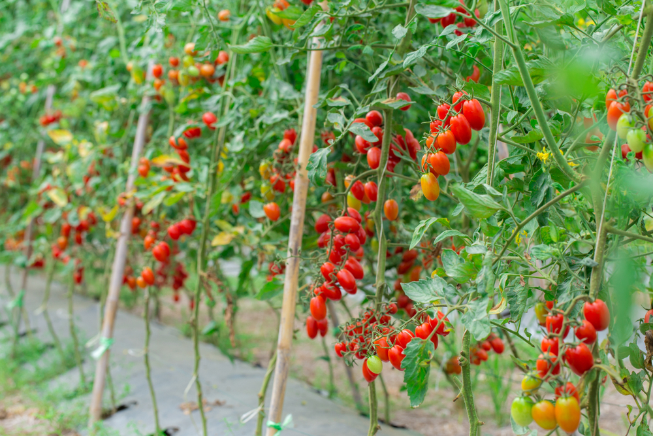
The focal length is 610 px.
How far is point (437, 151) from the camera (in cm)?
114.8
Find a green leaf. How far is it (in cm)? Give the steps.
Pixel: (417, 368)
Opposite edges: (414, 406), (420, 338)
Size in pixels = √((420 − 414)² + (406 − 338)²) = 68 px
Real size ≈ 12.4 cm
Depth = focal length × real size ÷ size in pixels = 610 × 12.4 ÷ 68 = 111.2 cm
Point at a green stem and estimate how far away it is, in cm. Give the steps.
Pixel: (73, 330)
Opposite edges: (70, 275), (82, 385)
Size in pixels = √((82 − 70)² + (385 − 275)²) = 111 px
Real size ≈ 42.4 cm
Depth = focal length × real size ÷ size in pixels = 610 × 42.4 ÷ 111 = 233.0 cm
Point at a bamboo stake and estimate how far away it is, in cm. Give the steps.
Pixel: (117, 264)
Opposite edges: (91, 423), (151, 65)
Size in pixels = √((151 − 91)² + (423 − 65)²) = 363 px
Real size ≈ 125.4 cm
Depth = focal length × real size ÷ size in pixels = 610 × 125.4 ÷ 363 = 210.7 cm
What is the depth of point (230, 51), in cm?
175.0
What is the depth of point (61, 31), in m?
2.601
